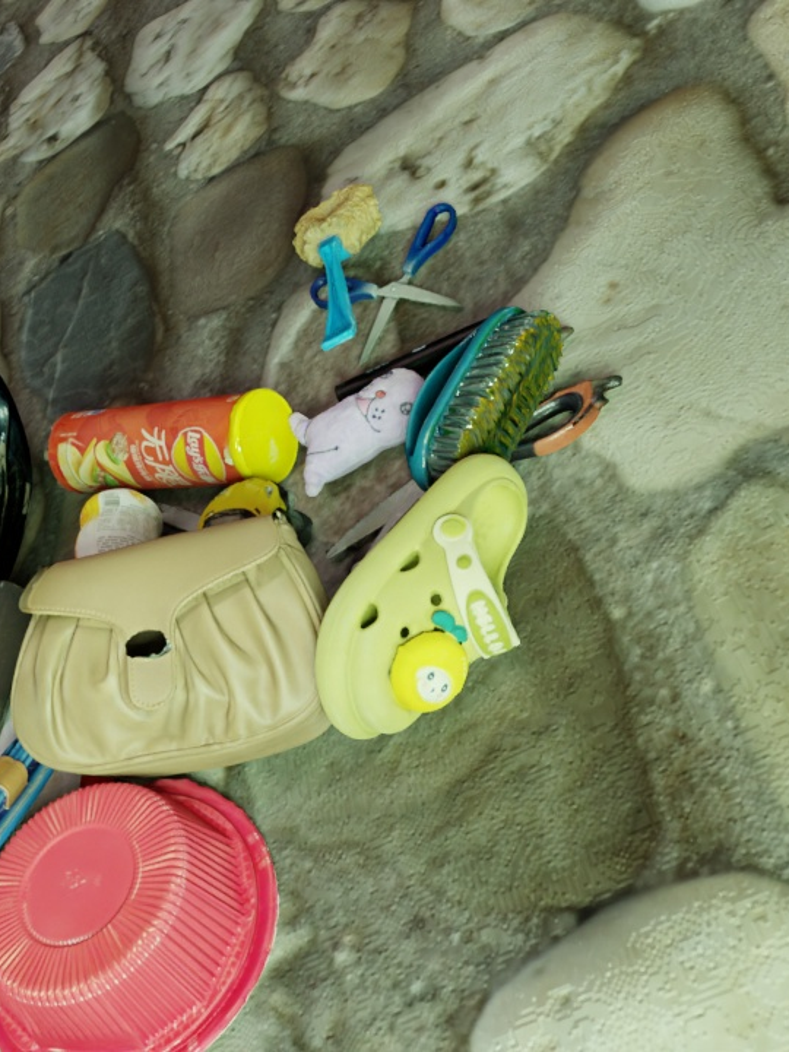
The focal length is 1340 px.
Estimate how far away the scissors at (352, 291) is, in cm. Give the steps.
Edges: (453, 207), (322, 348)
Physical size across the line of sight ≈ 15.2 cm
Size in the image = √((453 - 322)² + (348 - 207)²) = 192 px
Depth = focal length × physical size / size in the image = 1340 × 15.2 / 192 = 106.1 cm
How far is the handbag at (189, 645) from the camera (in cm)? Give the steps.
Edges: (9, 703), (321, 701)
Physical size across the line of sight ≈ 18.9 cm
Size in the image = √((321 - 9)² + (703 - 701)²) = 312 px
Depth = focal length × physical size / size in the image = 1340 × 18.9 / 312 = 81.2 cm
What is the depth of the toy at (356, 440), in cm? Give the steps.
Edges: (297, 433), (423, 379)
Physical size across the line of sight ≈ 9.6 cm
Size in the image = √((423 - 297)² + (433 - 379)²) = 137 px
Depth = focal length × physical size / size in the image = 1340 × 9.6 / 137 = 93.9 cm
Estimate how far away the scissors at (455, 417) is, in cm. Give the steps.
Edges: (327, 552), (601, 409)
Physical size across the line of sight ≈ 20.2 cm
Size in the image = √((601 - 327)² + (552 - 409)²) = 309 px
Depth = focal length × physical size / size in the image = 1340 × 20.2 / 309 = 87.6 cm
